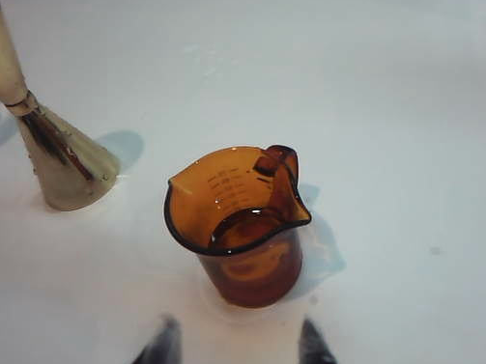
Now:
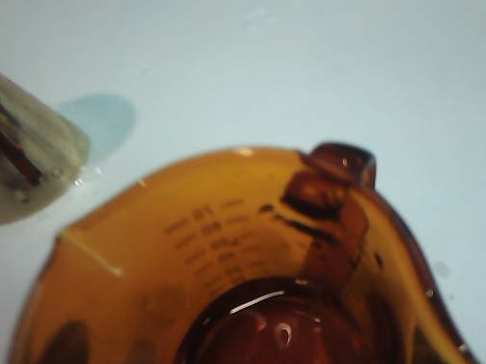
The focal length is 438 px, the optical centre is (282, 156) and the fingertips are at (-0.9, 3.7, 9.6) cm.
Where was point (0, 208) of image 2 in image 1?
[77, 198]
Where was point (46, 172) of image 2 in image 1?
[100, 177]
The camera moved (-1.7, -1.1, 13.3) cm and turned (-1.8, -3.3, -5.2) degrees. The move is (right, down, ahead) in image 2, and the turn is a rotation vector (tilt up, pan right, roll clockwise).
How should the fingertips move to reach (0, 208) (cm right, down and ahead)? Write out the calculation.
In image 1: (77, 198)
Lens distortion: small
Corrected for the turn = (77, 198) rotated by (1.8, 3.3, 5.2) degrees = (105, 166)
Shift in x = 105 - 0 = 105 px
Pixels from centre = 105 - 282 = -177 px
Depth = (focal length * move right - pixels from centre * move ahead) / shift = (438 * (-1.7) - (-177) * 13.3) / 105 = (-744.6 - (-2354.1)) / 105 = 1609.5 / 105 = 15.3 cm
Right of the camera = (x - centre x) * depth / focal length = (0 - 282) * 15.3 / 438 = -9.9 cm
Down from the camera = (y - centre y) * depth / focal length = (208 - 156) * 15.3 / 438 = 1.8 cm
From the fingertips = (right, down, depth) - fingertips = (-9.9, 1.8, 15.3) - (-0.9, 3.7, 9.6) = (-9.0, -1.9, 5.7) cm
If I closed now, would that point be between the fingertips? no
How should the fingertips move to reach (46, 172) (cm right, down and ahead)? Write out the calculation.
In image 1: (100, 177)
Lens distortion: small
Corrected for the turn = (100, 177) rotated by (1.8, 3.3, 5.2) degrees = (128, 148)
Shift in x = 128 - 46 = 82 px
Pixels from centre = 128 - 282 = -154 px
Depth = (focal length * move right - pixels from centre * move ahead) / shift = (438 * (-1.7) - (-154) * 13.3) / 82 = (-744.6 - (-2048.2)) / 82 = 1303.6 / 82 = 15.9 cm
Right of the camera = (x - centre x) * depth / focal length = (46 - 282) * 15.9 / 438 = -8.6 cm
Down from the camera = (y - centre y) * depth / focal length = (172 - 156) * 15.9 / 438 = 0.6 cm
From the fingertips = (right, down, depth) - fingertips = (-8.6, 0.6, 15.9) - (-0.9, 3.7, 9.6) = (-7.7, -3.1, 6.3) cm
If I closed now, would that point be between the fingertips? no
